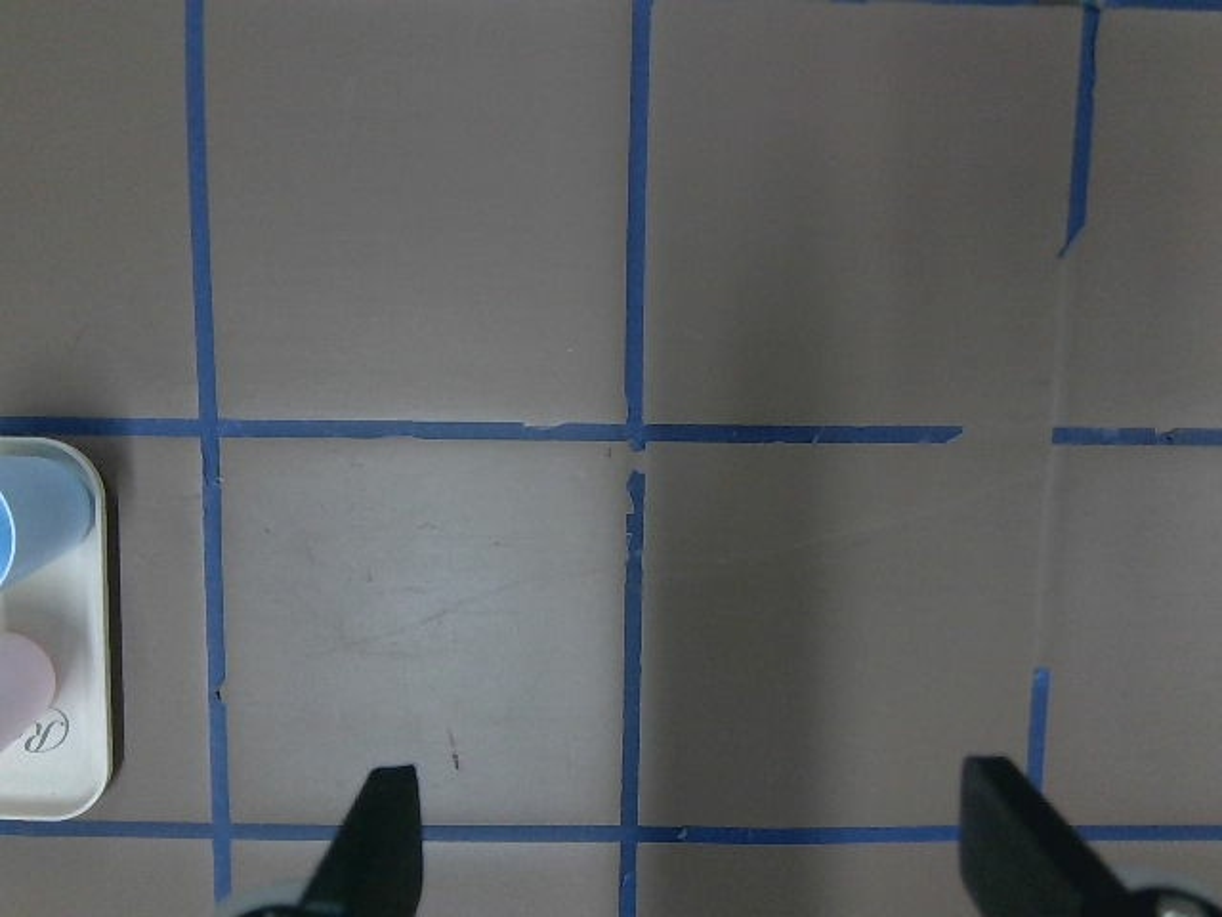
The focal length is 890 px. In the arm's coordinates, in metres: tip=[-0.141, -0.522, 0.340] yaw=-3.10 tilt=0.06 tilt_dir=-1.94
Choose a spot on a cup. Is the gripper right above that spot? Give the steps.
Cup: at (44, 497)
Where the gripper would land: (629, 526)
Offset right in the picture ≈ -0.303 m
Offset up in the picture ≈ 0.030 m
Picture right, in the arm's axes = (cos(yaw), sin(yaw)) = (cos(-3.10), sin(-3.10)) = (-0.999, -0.042)
Picture up, in the arm's axes = (-sin(yaw), cos(yaw)) = (0.042, -0.999)
Move = offset right × picture right + offset up × picture up = -0.303 × (-0.999, -0.042) + 0.030 × (0.042, -0.999) = (0.304, -0.017) m
Goal = tip + move = (-0.141, -0.522) + (0.304, -0.017) = (0.163, -0.539) m
Length of the move = √(0.304² + (-0.017)²) = 0.304 m
Lined up (within 0.02 m)? 0.304 ≥ 0.02, so no
